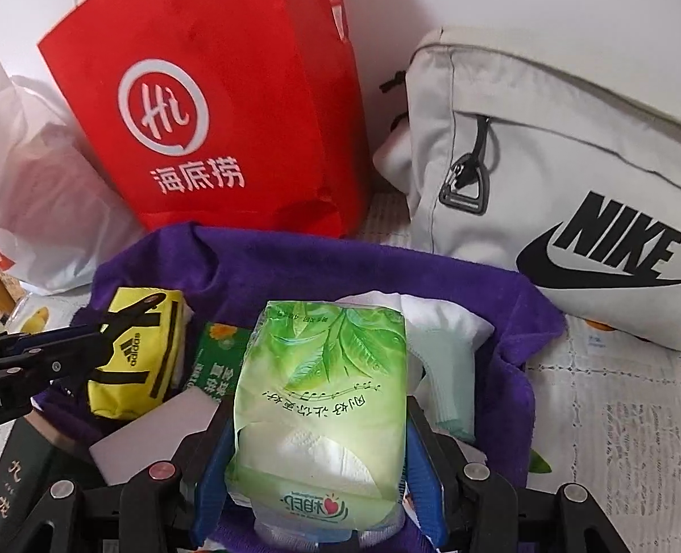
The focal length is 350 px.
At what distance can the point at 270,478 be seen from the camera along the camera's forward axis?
0.279ft

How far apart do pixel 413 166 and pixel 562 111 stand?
0.116 meters

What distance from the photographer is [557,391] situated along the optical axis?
0.188 m

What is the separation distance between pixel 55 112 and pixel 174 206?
0.251 metres

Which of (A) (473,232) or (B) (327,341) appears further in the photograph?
(A) (473,232)

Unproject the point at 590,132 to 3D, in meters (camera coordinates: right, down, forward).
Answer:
(0.150, -0.091, 0.157)

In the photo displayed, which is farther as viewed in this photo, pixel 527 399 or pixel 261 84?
pixel 261 84

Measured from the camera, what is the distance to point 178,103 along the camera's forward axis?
0.207 metres

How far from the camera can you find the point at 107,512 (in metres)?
0.053

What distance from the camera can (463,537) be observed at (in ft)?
0.188

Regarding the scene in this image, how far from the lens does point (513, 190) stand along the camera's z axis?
0.635 ft

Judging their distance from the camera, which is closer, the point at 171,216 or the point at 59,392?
the point at 59,392

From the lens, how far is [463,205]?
21.5cm

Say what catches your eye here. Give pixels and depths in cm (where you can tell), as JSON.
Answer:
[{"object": "purple towel", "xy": [500, 292], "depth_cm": 21.2}, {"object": "green tissue pack", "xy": [321, 400], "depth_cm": 10.2}, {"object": "red paper carrier bag", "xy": [221, 99], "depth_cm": 20.1}, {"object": "table", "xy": [653, 400]}, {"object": "white plastic bag", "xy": [0, 167]}]

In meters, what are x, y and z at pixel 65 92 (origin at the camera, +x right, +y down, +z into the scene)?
(-0.235, -0.173, 0.205)

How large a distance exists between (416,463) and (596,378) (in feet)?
0.618

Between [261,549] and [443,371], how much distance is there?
0.407 ft

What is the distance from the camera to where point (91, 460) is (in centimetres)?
16.5
